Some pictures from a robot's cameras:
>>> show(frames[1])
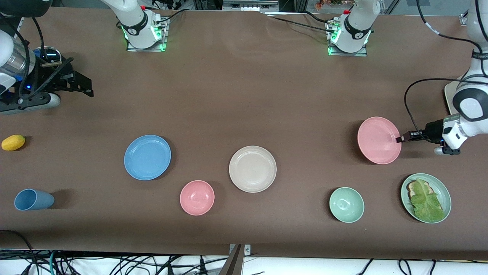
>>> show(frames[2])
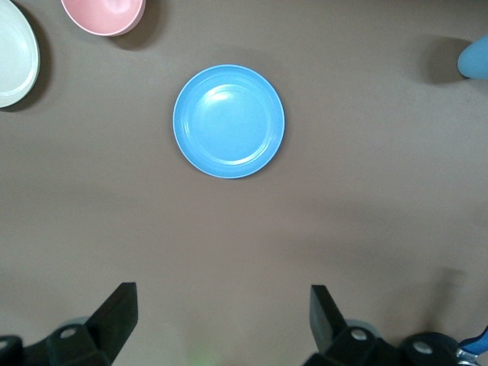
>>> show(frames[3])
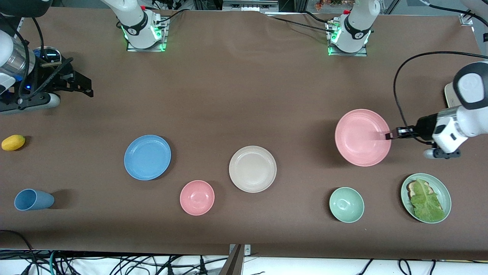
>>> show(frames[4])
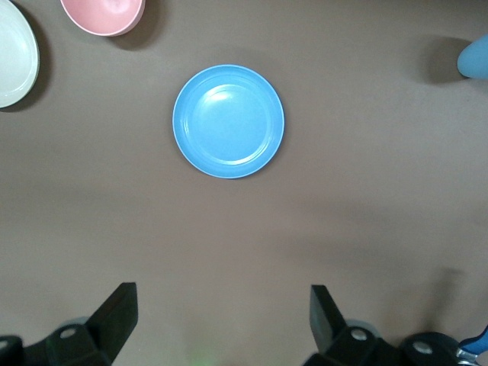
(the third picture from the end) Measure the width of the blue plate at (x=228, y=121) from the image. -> 20.3 cm.
